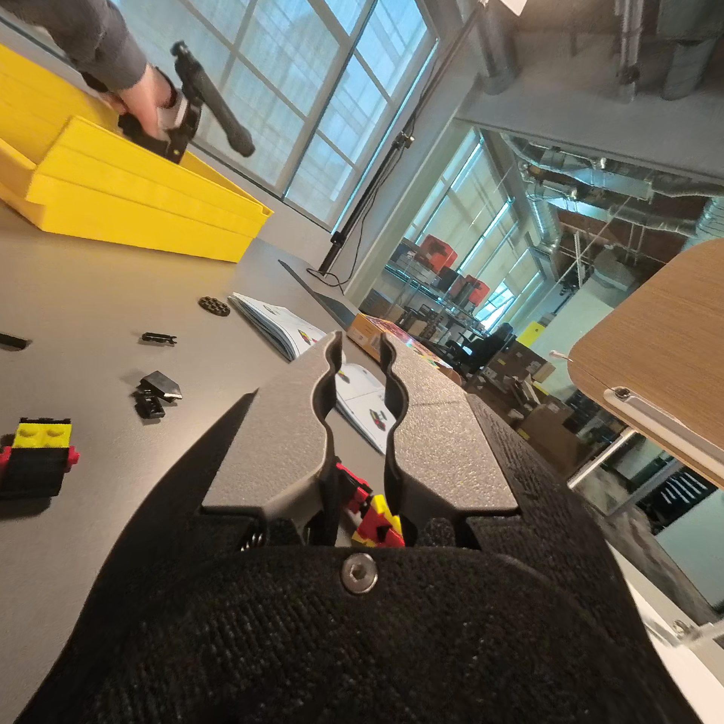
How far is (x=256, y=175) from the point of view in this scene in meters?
2.74

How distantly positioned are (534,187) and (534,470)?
516.7 centimetres

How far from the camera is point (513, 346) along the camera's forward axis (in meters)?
3.89

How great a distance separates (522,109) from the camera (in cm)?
270.5

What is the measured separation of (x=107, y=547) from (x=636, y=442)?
22.283ft

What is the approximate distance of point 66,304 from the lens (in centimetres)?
21.1

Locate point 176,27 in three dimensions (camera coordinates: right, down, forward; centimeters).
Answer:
(-119.4, -214.9, 195.3)

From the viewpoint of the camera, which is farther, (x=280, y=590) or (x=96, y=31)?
(x=96, y=31)

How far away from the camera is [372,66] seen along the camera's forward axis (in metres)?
2.77

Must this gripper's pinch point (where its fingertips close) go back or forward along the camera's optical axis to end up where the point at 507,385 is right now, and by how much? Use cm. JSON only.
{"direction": "forward", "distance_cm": 251.5}

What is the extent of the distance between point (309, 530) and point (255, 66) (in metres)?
3.24

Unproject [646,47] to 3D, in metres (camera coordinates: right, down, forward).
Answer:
(1.890, -2.090, 2.020)

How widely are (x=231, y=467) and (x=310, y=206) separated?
11.845 ft

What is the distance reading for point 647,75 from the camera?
83.28 inches

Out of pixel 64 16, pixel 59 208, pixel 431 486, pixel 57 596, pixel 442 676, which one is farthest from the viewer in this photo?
pixel 64 16

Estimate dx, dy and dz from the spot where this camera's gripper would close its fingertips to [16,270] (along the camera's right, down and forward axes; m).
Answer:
(-0.238, -0.049, 0.056)

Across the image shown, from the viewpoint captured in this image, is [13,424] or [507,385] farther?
[507,385]

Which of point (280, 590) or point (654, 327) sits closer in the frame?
point (280, 590)

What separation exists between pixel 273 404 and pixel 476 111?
156.30 inches

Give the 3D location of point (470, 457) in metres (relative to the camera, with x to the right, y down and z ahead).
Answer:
(0.027, 0.023, 0.075)

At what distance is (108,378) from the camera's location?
18.1cm

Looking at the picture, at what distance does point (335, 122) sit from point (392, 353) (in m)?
3.57

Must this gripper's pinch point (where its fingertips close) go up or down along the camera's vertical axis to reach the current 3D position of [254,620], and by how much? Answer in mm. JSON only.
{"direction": "down", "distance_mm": 52}

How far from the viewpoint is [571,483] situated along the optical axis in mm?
361

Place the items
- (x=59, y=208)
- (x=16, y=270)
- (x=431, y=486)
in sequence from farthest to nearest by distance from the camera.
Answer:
(x=59, y=208)
(x=16, y=270)
(x=431, y=486)

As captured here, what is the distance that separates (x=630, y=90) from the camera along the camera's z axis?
7.040ft

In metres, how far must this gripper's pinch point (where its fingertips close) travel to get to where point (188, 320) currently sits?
0.21
